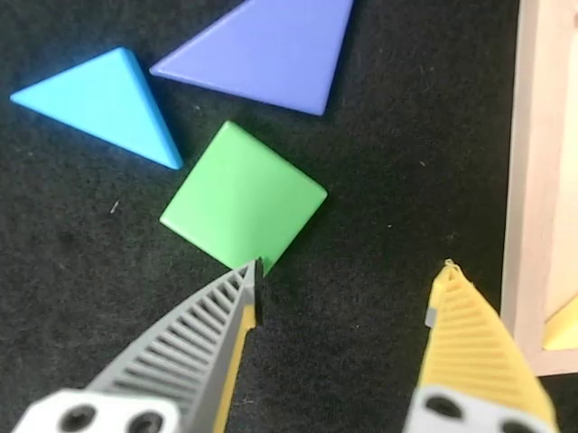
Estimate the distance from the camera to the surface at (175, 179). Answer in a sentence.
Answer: The z-distance from the camera to the surface at (175, 179) is 0.123 m.
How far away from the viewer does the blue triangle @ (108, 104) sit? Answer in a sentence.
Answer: The estimated depth of the blue triangle @ (108, 104) from the camera is 0.108 m.
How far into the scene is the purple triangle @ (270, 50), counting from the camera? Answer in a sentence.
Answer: The purple triangle @ (270, 50) lies at roughly 0.105 m from the camera.
